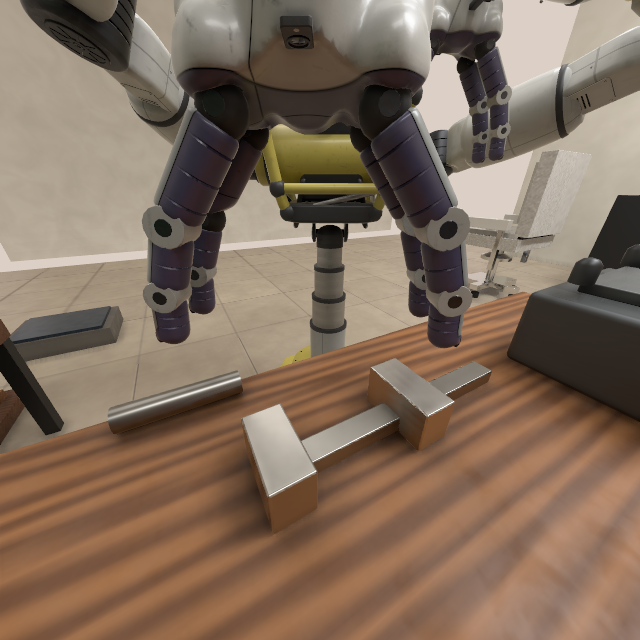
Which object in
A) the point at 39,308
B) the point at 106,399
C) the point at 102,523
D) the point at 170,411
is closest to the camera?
the point at 102,523

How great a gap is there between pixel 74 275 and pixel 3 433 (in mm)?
2801

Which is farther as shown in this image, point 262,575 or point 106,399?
point 106,399

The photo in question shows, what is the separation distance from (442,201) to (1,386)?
7.110ft

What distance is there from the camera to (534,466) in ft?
0.715

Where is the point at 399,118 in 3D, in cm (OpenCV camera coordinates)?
(4.4, -11.2, 14.1)

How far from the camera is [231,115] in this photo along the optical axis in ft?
0.470

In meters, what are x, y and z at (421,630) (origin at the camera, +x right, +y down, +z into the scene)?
(0.054, 0.167, 0.136)

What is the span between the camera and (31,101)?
3.194 meters

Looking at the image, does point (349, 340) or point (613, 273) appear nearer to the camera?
point (613, 273)

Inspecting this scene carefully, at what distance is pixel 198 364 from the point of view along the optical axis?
4.990 ft

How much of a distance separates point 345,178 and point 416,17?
2.549 ft

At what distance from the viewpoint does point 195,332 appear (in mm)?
1862

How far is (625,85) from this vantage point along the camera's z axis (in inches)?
20.52

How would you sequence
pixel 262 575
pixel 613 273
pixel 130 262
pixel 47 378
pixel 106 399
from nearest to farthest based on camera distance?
pixel 262 575, pixel 613 273, pixel 106 399, pixel 47 378, pixel 130 262

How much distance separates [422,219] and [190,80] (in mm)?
151

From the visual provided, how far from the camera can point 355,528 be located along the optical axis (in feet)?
0.582

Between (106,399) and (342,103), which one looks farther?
(106,399)

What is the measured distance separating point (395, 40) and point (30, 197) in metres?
5.487

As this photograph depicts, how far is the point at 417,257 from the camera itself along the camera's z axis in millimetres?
235

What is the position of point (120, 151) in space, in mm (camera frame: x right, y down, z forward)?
(-2938, -2481, 3746)

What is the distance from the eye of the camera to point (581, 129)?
10.252 ft

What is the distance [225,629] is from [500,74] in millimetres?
760
